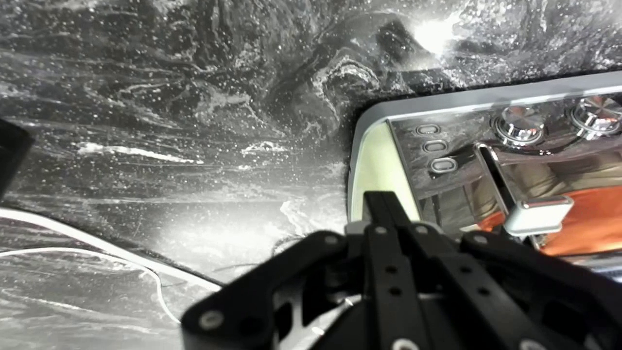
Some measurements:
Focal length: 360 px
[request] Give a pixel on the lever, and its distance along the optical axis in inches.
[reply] (538, 216), 8.8 inches
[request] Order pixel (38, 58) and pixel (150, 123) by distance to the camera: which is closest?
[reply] pixel (38, 58)
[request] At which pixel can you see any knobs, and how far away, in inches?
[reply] (519, 125), 9.8 inches
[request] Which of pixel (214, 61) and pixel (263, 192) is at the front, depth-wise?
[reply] pixel (214, 61)
